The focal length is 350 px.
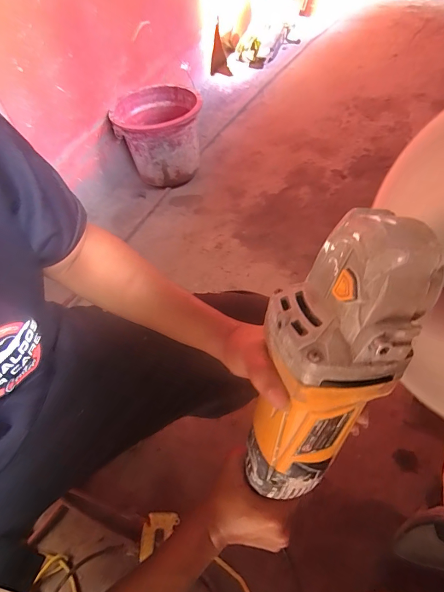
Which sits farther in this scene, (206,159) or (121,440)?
(206,159)

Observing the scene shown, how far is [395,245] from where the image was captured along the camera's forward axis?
7.74 inches

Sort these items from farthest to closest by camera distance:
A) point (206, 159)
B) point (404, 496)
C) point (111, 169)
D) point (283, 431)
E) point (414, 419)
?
point (206, 159), point (111, 169), point (414, 419), point (404, 496), point (283, 431)

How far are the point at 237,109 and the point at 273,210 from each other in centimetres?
64.2

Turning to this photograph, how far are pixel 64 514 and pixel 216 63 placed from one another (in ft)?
5.968

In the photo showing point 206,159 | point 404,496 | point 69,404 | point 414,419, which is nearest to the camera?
point 69,404

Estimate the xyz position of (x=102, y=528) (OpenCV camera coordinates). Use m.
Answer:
(-0.210, 0.406, 0.615)

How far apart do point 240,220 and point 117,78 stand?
1.891ft

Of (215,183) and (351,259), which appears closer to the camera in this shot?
(351,259)

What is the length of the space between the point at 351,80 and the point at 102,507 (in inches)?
76.78

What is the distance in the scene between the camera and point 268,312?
10.67 inches

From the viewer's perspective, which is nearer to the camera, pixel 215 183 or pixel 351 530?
pixel 351 530

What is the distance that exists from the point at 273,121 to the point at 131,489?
4.471 ft

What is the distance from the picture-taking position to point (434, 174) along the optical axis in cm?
26.2

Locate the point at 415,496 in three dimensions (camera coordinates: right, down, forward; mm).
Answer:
(343, 355, 624)

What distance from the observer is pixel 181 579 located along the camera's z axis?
340mm

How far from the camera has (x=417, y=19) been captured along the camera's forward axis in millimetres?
2114

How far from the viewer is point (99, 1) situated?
97.0cm

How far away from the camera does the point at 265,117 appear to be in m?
1.438

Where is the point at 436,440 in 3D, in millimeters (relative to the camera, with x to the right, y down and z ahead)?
(403, 272, 662)

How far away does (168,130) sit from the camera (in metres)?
1.005

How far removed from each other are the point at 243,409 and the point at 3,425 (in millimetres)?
476

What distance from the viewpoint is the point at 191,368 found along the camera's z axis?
451 mm
